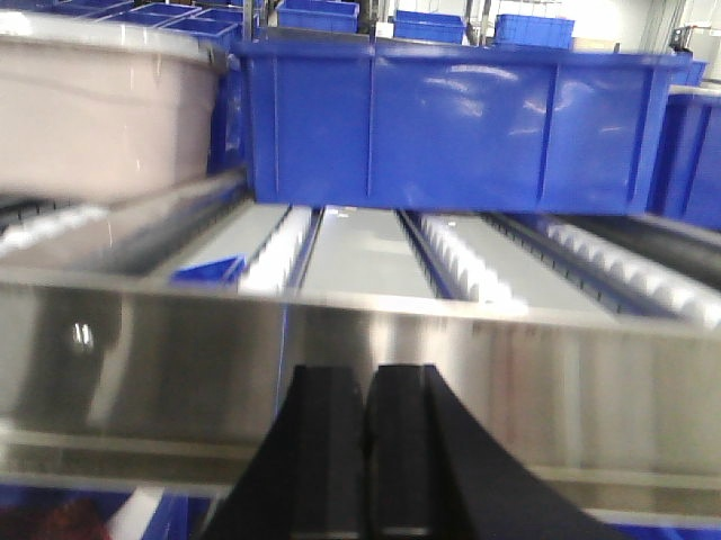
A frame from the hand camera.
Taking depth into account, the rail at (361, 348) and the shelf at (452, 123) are 41.2cm apart.
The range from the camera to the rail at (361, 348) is 22.7cm.
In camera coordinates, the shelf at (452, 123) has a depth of 58.7cm.
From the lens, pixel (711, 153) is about 69.2cm away.
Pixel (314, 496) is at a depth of 7.4cm.
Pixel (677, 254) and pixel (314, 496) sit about 54.4cm from each other.
